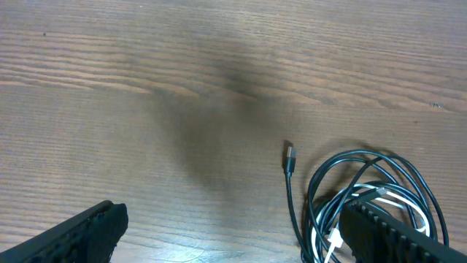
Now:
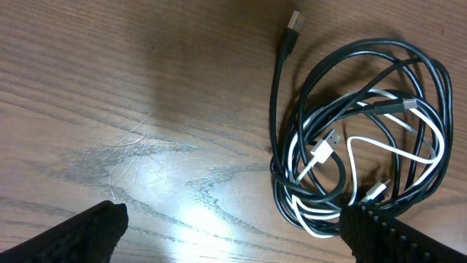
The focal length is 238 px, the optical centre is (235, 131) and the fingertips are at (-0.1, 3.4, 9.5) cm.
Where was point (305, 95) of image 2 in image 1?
[311, 197]
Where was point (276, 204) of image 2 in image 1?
out of view
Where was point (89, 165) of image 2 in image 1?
out of view
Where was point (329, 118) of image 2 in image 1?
[334, 210]
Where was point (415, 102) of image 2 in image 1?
[384, 189]
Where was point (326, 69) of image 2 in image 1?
[321, 176]
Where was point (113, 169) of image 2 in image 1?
out of view
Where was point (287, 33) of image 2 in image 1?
[287, 160]
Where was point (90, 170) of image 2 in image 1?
out of view
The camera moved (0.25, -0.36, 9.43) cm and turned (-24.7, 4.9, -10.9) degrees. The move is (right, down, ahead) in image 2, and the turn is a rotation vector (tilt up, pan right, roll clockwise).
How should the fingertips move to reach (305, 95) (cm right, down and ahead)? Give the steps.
Same point in image 1: (311, 197)
Lens distortion: small
Corrected for the turn = (311, 197) rotated by (24.7, -4.9, 10.9) degrees = (283, 103)
Disparity in x = 283 - 305 = -22 px
Pixels from centre = 283 - 235 = 48 px
Depth = (focal length * move right - pixels from centre * move ahead) / disparity = (238 * 0.25 - 48 * 9.43) / (-22) = (59.5 - 452.64) / (-22) = -393.14 / (-22) = 17.9 cm
Right of the camera = (x - centre x) * depth / focal length = (305 - 235) * 17.9 / 238 = 5.3 cm
Down from the camera = (y - centre y) * depth / focal length = (95 - 131) * 17.9 / 238 = -2.7 cm
From the fingertips = (right, down, depth) - fingertips = (5.3, -2.7, 17.9) - (-0.1, 3.4, 9.5) = (5.4, -6.1, 8.4) cm
Between the fingers? no
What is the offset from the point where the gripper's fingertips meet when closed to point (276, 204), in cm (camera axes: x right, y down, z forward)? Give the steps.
Same point in image 1: out of view, so can't triangulate
Depth by eye ≈ 20.4 cm
Right of the camera = (x - centre x) * depth / focal length = (276 - 235) * 20.4 / 238 = 3.5 cm
Down from the camera = (y - centre y) * depth / focal length = (204 - 131) * 20.4 / 238 = 6.3 cm
From the fingertips = (right, down, depth) - fingertips = (3.5, 6.3, 20.4) - (-0.1, 3.4, 9.5) = (3.6, 2.9, 10.9) cm
Between the fingers? no
